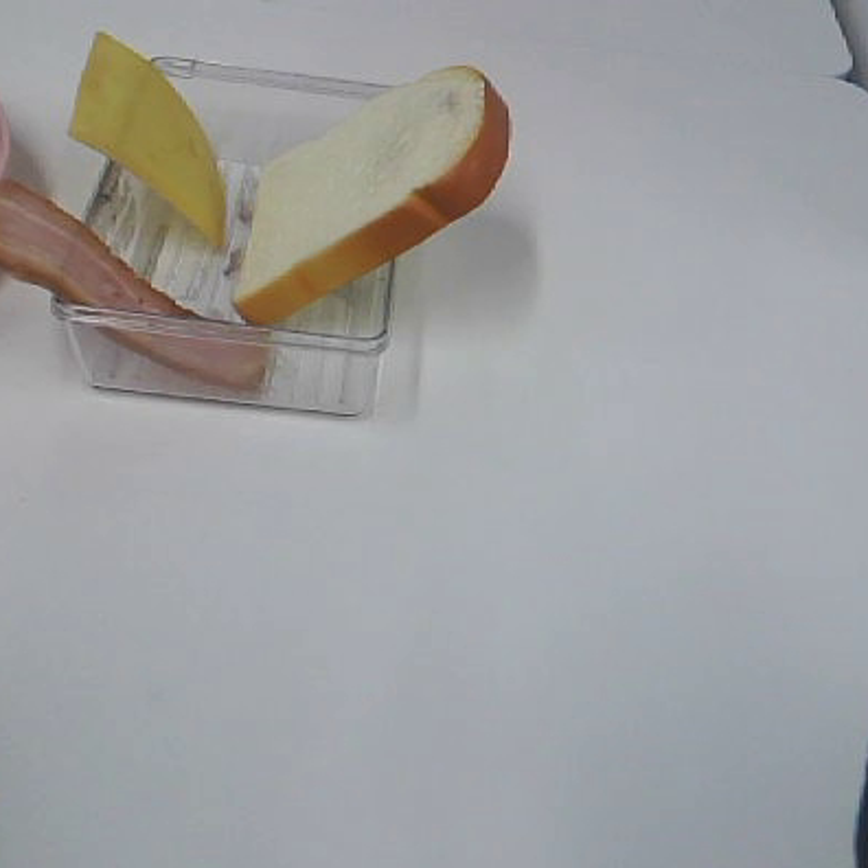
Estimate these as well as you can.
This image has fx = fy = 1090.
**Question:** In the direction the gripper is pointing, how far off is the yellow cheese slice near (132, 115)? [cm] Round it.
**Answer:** 42 centimetres along the approach axis.

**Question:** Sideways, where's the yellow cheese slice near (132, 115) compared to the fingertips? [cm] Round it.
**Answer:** Looks like 12 centimetres to the left.

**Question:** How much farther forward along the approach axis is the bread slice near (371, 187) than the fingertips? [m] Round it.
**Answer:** Close to 0.36 metres.

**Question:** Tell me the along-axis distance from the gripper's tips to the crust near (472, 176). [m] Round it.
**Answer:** Around 0.34 metres to go.

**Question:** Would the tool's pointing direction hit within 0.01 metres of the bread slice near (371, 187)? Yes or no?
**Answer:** no

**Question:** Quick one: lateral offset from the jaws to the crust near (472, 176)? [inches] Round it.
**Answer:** 1 inch to the right.

